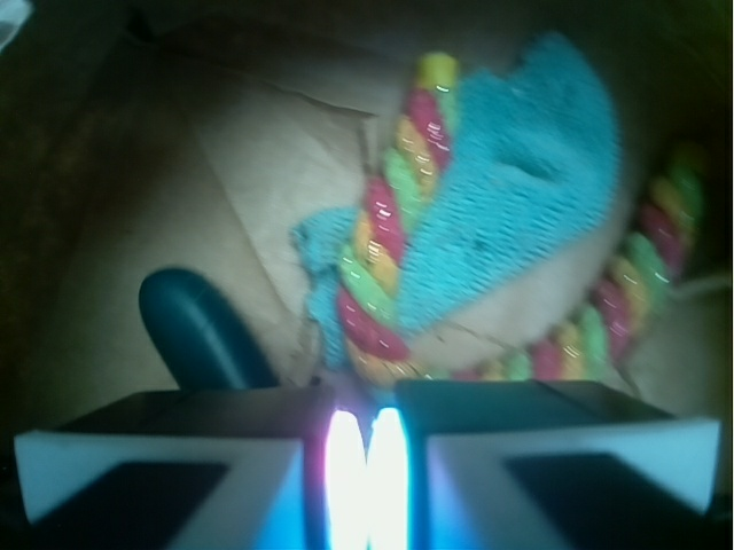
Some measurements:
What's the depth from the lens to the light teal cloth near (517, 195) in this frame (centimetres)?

11.1 cm

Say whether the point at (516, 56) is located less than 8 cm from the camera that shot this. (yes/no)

No

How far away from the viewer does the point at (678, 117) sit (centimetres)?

11.1 cm

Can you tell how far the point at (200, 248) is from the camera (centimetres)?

12.5 cm

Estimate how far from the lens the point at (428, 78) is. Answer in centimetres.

11.5 cm

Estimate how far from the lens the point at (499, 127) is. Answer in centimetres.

11.4 cm

